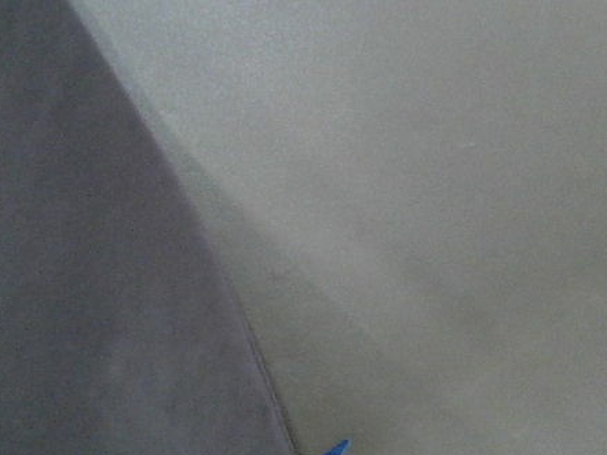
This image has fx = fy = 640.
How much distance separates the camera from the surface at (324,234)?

about 20.6 cm

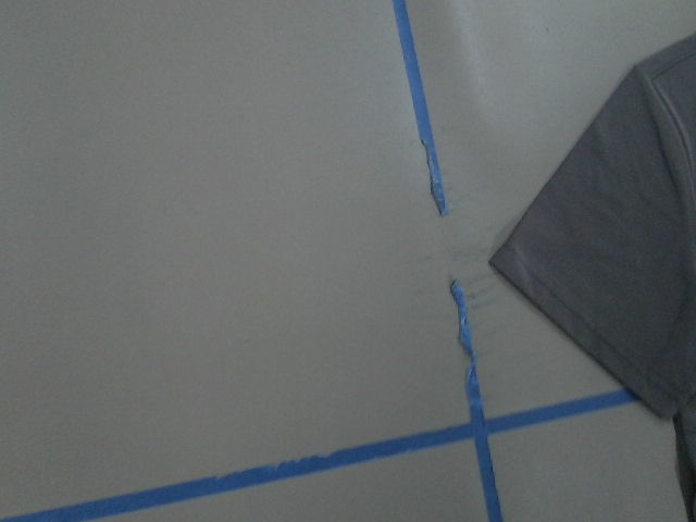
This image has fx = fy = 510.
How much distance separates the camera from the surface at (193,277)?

about 30.6 cm

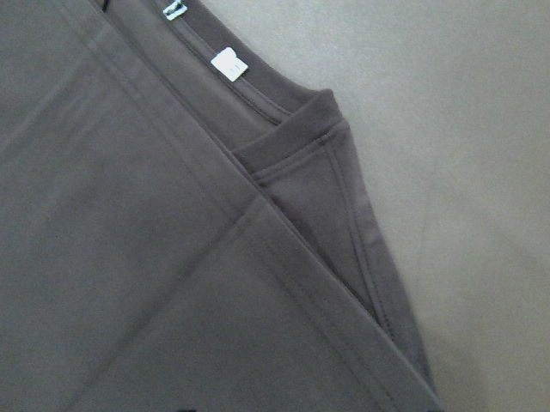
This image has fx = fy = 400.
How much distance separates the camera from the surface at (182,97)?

about 22.1 cm

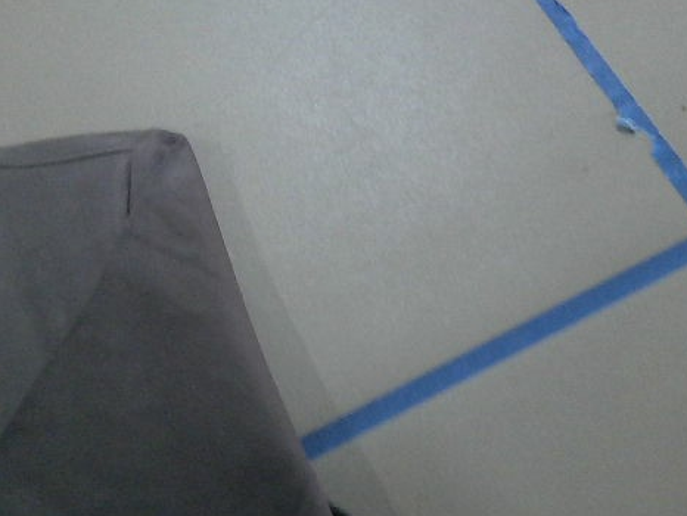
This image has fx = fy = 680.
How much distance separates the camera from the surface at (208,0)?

about 35.9 cm

